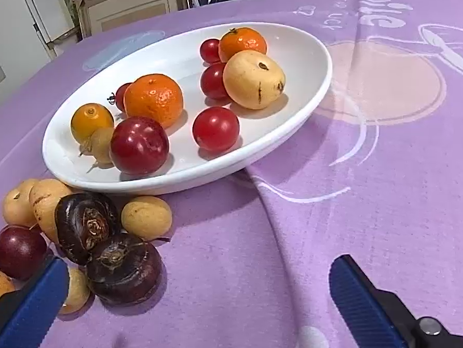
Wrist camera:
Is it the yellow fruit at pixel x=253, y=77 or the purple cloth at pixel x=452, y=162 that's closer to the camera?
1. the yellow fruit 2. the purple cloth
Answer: 2
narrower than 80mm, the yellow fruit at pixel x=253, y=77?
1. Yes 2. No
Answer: 1
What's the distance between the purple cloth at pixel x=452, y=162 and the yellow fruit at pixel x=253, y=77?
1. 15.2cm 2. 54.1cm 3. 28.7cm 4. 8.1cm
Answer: 1
